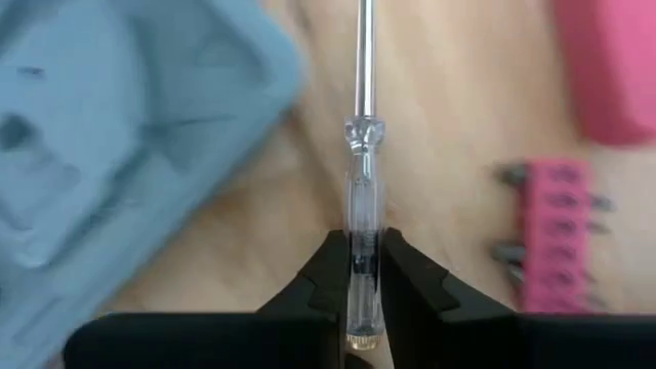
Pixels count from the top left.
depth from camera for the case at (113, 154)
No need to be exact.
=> 9 centimeters
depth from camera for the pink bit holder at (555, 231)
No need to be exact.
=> 10 centimeters
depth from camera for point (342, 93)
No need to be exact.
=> 11 centimeters
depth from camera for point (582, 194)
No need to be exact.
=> 10 centimeters
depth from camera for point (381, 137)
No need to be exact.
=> 11 centimeters
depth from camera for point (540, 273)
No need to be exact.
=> 10 centimeters
